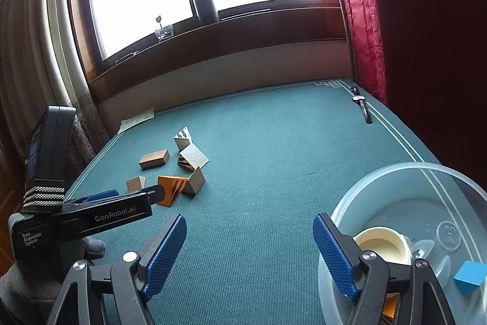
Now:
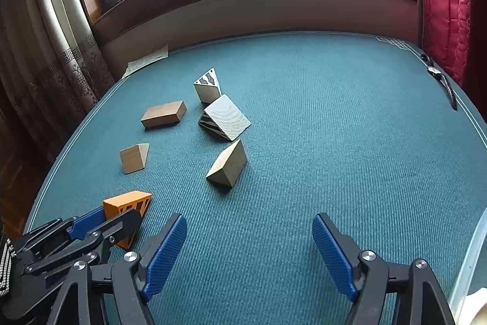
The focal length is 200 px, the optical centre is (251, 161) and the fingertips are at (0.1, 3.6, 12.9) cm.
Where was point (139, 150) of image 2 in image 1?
[139, 180]
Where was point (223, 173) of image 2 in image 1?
[190, 186]
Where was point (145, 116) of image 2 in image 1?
[142, 160]
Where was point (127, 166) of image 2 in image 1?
[131, 190]
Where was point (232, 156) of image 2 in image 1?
[194, 175]
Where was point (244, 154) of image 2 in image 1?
[203, 176]
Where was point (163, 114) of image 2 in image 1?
[154, 158]
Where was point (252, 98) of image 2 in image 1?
[212, 144]
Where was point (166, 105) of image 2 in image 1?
[155, 153]
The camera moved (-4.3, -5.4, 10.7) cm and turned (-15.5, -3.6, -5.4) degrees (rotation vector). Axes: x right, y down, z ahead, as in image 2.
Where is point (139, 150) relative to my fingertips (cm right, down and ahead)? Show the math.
Match in image 1: (139, 180)
Lens distortion: too large to triangulate
Estimated depth ≈ 19.3 cm
Right of the camera ≈ -12.2 cm
Down from the camera ≈ -1.2 cm
Offset = (right, down, depth) − fingertips = (-12.2, -1.2, 19.3) − (0.1, 3.6, 12.9) = (-12.3, -4.8, 6.4) cm
Between the fingers? no
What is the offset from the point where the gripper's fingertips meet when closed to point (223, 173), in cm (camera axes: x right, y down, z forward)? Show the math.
Match in image 1: (190, 186)
Lens distortion: small
Corrected for the turn = (190, 186) rotated by (15.5, 3.6, 5.4) degrees = (204, 126)
Shift in y = 126 − 173 = -47 px
Pixels from centre = 126 − 161 = -35 px
Depth = (focal length × move down − pixels from centre × move ahead) ÷ shift = (200 × (-5.4) − (-35) × 10.7) ÷ (-47) = (-1080 − (-374.5)) ÷ (-47) = -705.5 ÷ (-47) = 15.0 cm
Right of the camera = (x − centre x) × depth ÷ focal length = (223 − 251) × 15.0 ÷ 200 = -2.1 cm
Down from the camera = (y − centre y) × depth ÷ focal length = (173 − 161) × 15.0 ÷ 200 = 0.9 cm
Offset = (right, down, depth) − fingertips = (-2.1, 0.9, 15.0) − (0.1, 3.6, 12.9) = (-2.2, -2.7, 2.1) cm
Between the fingers? no
